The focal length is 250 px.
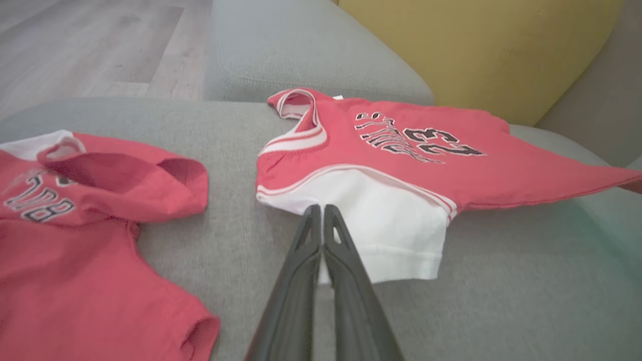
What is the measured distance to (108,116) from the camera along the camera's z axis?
10.45 inches

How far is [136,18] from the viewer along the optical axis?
1.412 meters

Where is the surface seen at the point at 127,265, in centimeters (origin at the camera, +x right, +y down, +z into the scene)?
(-12.0, 4.6, 14.8)

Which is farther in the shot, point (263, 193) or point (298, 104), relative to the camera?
point (298, 104)

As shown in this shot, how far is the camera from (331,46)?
59.6 centimetres

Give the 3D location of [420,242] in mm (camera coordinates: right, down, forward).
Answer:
(61, 31, 149)

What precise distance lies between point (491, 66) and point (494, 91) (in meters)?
0.061

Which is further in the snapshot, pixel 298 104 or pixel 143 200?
pixel 298 104

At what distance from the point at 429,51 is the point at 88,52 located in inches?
55.84

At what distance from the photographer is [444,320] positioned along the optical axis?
17.6cm

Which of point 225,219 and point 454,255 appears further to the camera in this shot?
point 454,255

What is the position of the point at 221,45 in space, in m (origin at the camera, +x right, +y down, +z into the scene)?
(-0.222, -0.328, 0.539)

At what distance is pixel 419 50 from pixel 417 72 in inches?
2.62

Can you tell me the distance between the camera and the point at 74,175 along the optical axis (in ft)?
0.517

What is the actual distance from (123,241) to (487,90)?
0.736 meters

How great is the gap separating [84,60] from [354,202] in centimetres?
143.5

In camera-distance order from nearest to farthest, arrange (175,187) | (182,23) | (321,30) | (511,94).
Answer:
1. (175,187)
2. (511,94)
3. (321,30)
4. (182,23)

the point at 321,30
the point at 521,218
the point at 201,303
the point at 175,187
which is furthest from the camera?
the point at 321,30

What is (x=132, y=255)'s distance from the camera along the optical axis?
15.2 centimetres

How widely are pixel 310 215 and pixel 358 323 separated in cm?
4.5

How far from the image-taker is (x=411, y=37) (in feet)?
2.545

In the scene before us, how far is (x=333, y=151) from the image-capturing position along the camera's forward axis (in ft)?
0.792

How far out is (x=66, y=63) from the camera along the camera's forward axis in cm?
94.4
